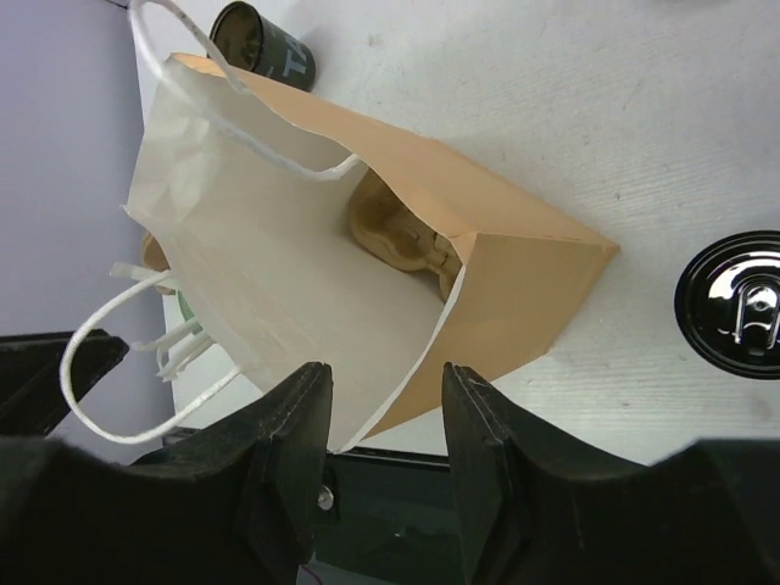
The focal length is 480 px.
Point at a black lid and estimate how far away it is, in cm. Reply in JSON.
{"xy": [726, 299], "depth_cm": 30.1}
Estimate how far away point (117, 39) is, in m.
0.818
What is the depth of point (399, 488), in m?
0.516
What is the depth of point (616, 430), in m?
0.384
